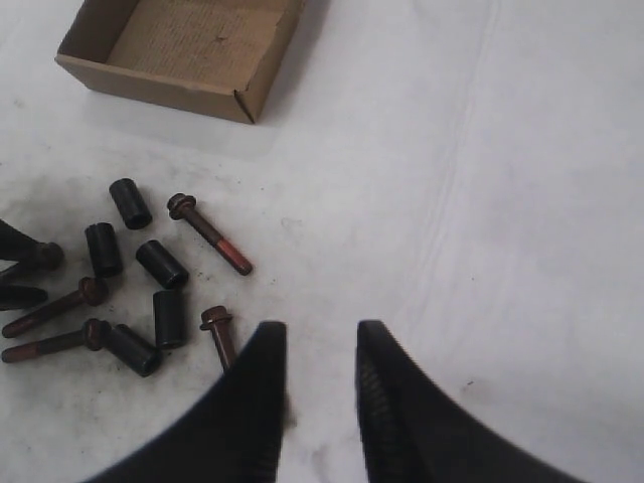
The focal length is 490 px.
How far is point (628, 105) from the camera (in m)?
0.320
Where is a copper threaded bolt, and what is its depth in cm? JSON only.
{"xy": [215, 319], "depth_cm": 29.8}
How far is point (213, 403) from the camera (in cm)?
8.0
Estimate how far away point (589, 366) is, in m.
0.268
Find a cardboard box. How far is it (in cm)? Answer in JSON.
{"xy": [197, 55], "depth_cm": 39.3}
